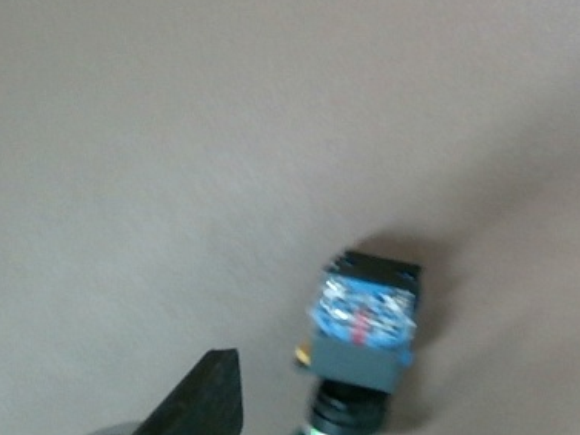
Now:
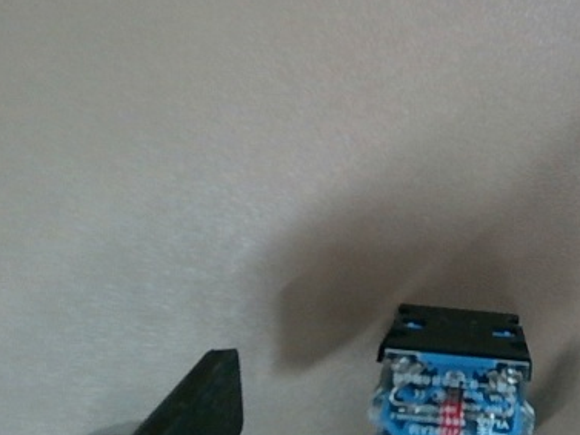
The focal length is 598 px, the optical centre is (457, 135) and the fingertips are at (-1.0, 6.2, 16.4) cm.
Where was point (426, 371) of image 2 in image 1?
[347, 290]
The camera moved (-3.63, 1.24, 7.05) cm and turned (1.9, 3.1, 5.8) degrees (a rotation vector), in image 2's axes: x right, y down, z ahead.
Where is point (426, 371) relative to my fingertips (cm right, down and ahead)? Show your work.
Same point in image 1: (347, 290)
Lens distortion: small
Without the rotation = (347, 290) rotated by (-1.9, -3.1, -5.8) degrees = (330, 325)
Disparity in x = 330 - 426 = -96 px
Pixels from centre = 330 - 457 = -127 px
Depth = (focal length × move right - pixels from centre × move ahead) / disparity = (598 × (-3.63) - (-127) × 7.05) / (-96) = (-2170.74 - (-895.35)) / (-96) = -1275.39 / (-96) = 13.3 cm
Right of the camera = (x - centre x) × depth / focal length = (426 - 457) × 13.3 / 598 = -0.7 cm
Down from the camera = (y - centre y) × depth / focal length = (371 - 135) × 13.3 / 598 = 5.2 cm
From the fingertips = (right, down, depth) - fingertips = (-0.7, 5.2, 13.3) - (-1.0, 6.2, 16.4) = (0.3, -1.0, -3.1) cm
Between the fingers? maybe
